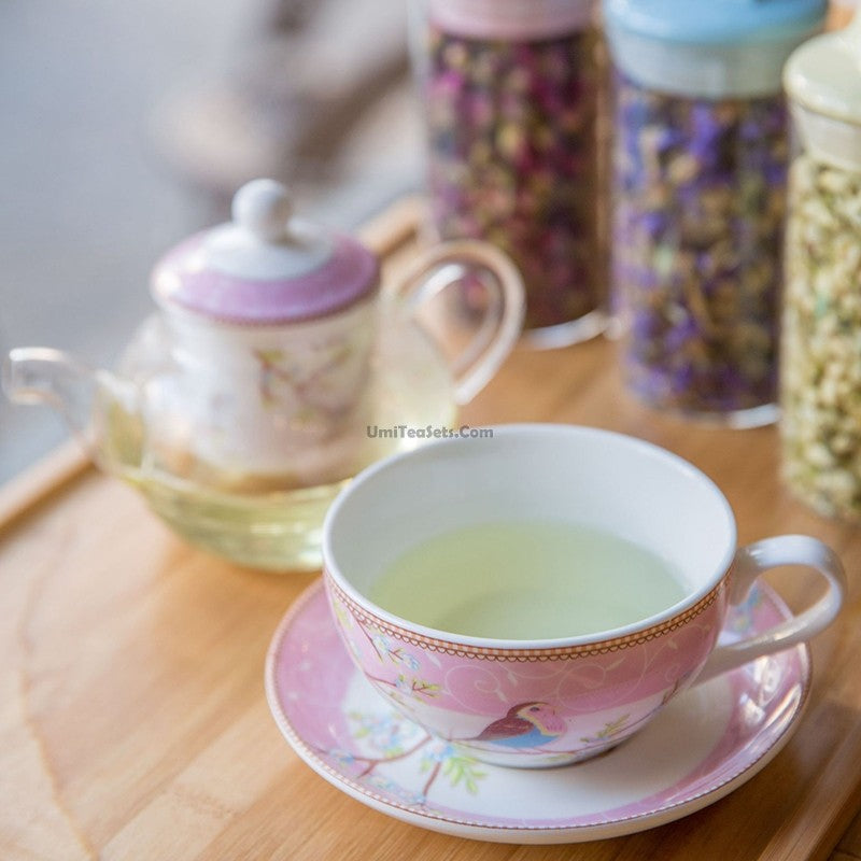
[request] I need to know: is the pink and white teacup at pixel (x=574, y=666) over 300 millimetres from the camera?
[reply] yes
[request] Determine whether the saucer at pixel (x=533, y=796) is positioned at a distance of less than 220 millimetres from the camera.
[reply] no
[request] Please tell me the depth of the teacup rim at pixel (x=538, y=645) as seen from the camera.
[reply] 476 millimetres
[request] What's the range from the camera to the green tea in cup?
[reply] 555 millimetres
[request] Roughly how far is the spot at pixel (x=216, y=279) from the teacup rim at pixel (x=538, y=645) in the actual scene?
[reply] 160 millimetres
